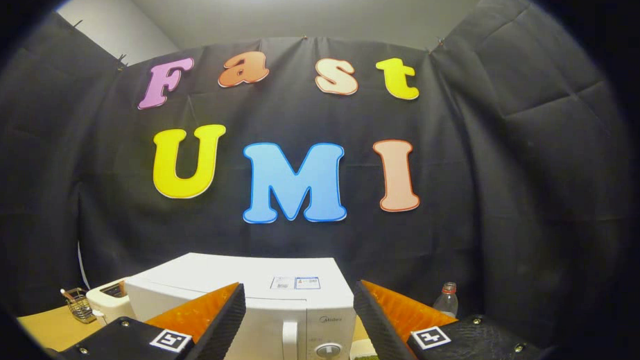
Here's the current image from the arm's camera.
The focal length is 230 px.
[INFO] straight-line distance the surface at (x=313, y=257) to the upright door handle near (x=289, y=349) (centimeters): 47.1
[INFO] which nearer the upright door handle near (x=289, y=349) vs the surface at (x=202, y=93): upright door handle near (x=289, y=349)
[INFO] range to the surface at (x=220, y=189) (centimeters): 73.0
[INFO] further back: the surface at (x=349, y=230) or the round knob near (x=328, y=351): surface at (x=349, y=230)
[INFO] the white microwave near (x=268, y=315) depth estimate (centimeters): 24.4
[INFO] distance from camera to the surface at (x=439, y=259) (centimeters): 67.9
